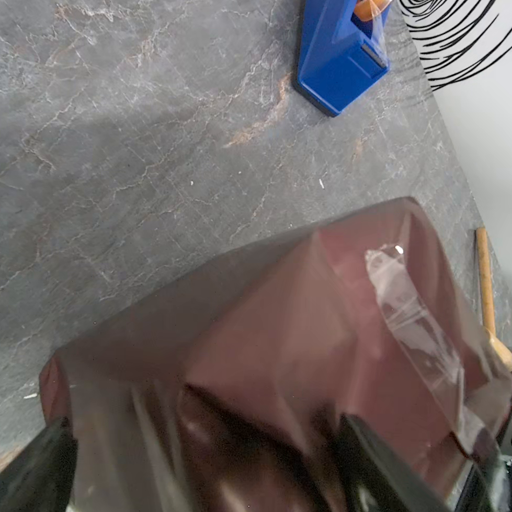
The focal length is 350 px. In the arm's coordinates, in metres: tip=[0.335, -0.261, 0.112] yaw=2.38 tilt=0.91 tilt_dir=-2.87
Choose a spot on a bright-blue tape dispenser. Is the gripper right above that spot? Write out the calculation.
Bright-blue tape dispenser: pixel (343, 31)
Spot straight below the gripper: (206, 427)
Gap right in the picture ≈ 0.182 m
Gap up in the picture ≈ 0.262 m
Picture right, in the arm's axes = (cos(yaw), sin(yaw)) = (cos(2.38), sin(2.38)) = (-0.724, 0.690)
Picture up, in the arm's axes = (-sin(yaw), cos(yaw)) = (-0.690, -0.724)
Move = gap right × picture right + gap up × picture up = 0.182 × (-0.724, 0.690) + 0.262 × (-0.690, -0.724) = (-0.313, -0.064) m
Target = tip + move = (0.335, -0.261) + (-0.313, -0.064) = (0.022, -0.325) m
Length of the move = √((-0.313)² + (-0.064)²) = 0.319 m
Lined up (within 0.02 m)? 0.319 ≥ 0.02, so no
